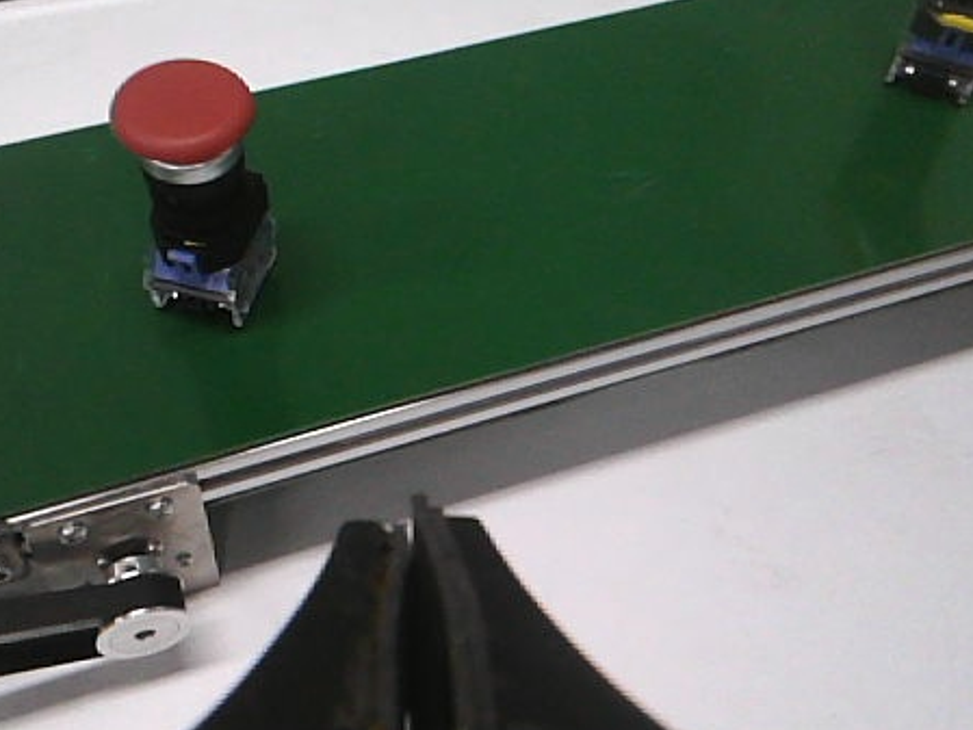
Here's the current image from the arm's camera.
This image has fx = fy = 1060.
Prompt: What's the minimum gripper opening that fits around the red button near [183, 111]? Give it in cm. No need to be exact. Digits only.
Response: 4

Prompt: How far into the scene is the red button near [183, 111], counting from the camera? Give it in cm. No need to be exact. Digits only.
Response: 27

